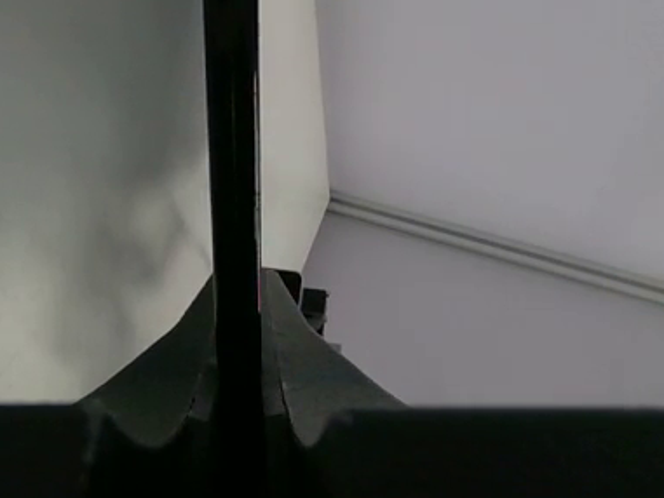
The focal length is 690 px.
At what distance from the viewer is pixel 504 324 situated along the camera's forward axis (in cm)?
105.5

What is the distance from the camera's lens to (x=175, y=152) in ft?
1.53

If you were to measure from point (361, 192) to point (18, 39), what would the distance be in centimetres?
81.3

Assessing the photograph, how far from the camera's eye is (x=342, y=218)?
113.3cm

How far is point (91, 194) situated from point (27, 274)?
0.06 m

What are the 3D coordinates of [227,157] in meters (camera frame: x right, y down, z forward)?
(-0.014, -0.012, 0.089)

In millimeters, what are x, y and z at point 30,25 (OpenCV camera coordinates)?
(-134, -100, 286)

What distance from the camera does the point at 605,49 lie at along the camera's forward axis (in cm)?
67.0

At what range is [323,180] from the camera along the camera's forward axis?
1.01m

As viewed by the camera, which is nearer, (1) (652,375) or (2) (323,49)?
(2) (323,49)

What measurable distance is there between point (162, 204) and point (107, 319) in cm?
8.9

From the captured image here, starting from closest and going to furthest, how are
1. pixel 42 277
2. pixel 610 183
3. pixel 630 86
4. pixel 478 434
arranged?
pixel 478 434, pixel 42 277, pixel 630 86, pixel 610 183

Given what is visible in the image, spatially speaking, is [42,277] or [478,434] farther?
[42,277]

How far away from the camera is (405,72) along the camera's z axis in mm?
786

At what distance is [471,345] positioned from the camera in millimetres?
1041

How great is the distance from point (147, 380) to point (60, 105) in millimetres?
278

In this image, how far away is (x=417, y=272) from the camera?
109.4 cm

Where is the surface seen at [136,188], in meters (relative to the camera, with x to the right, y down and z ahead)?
(-0.125, -0.038, 0.425)

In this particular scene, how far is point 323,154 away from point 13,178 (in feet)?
2.23

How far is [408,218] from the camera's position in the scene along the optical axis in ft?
3.62

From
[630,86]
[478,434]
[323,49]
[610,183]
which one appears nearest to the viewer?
[478,434]

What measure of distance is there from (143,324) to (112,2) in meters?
0.24
